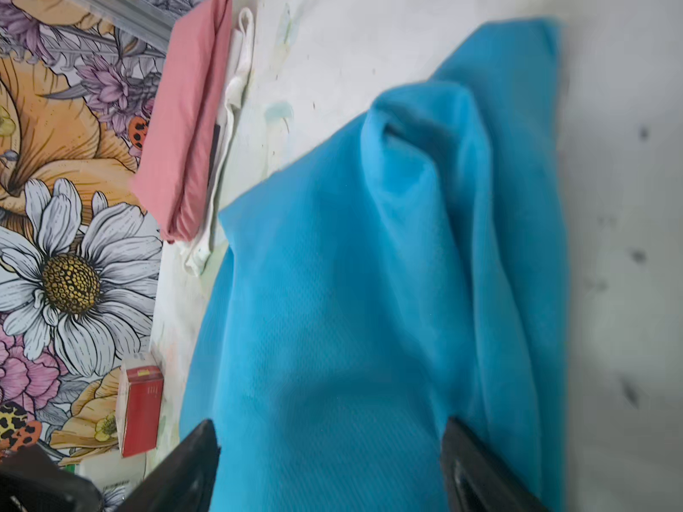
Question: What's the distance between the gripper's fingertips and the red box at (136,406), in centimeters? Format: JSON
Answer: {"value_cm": 44.3}

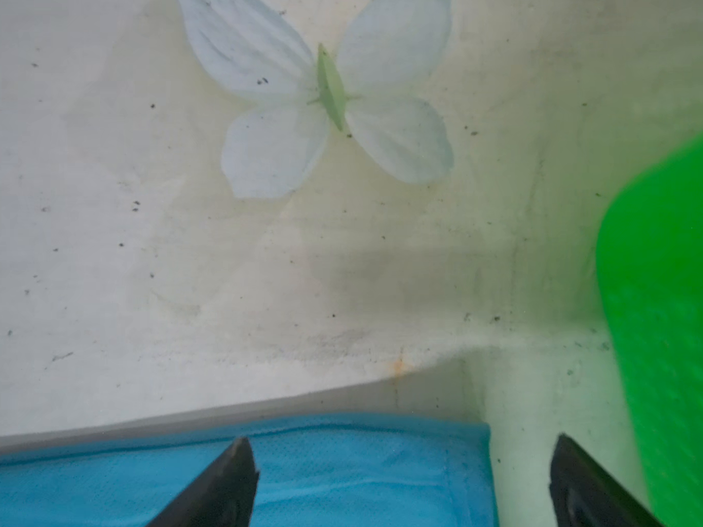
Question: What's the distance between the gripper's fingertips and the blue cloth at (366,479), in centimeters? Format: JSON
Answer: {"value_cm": 5.1}

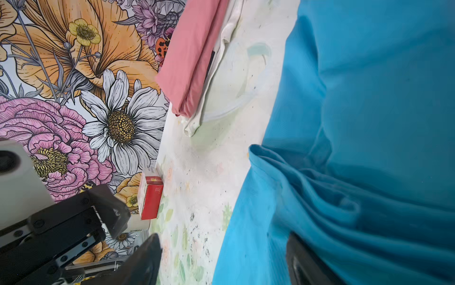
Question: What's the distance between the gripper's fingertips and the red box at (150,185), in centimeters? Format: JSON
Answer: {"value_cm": 41.3}

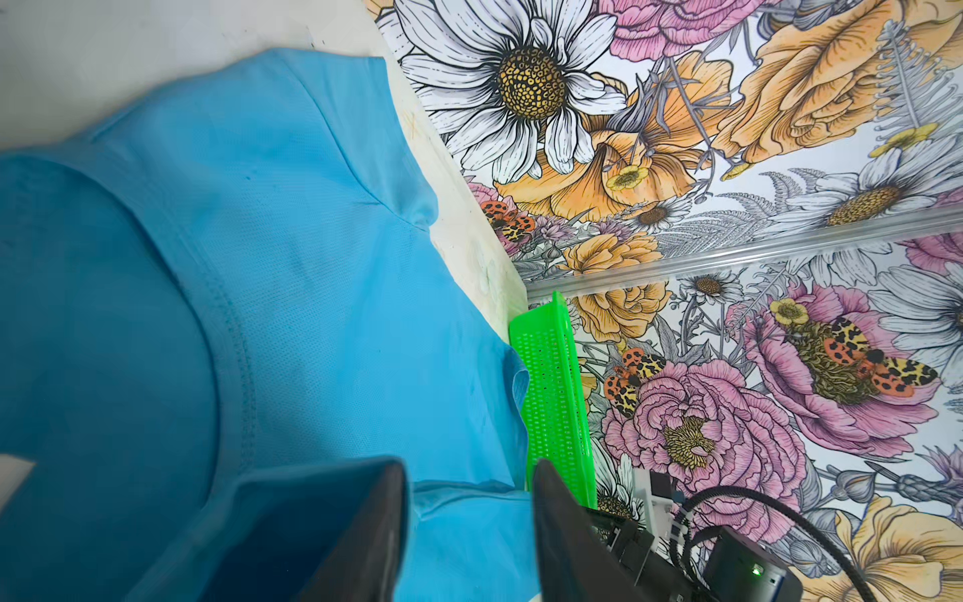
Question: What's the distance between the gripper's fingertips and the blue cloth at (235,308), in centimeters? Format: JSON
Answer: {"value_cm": 12.1}

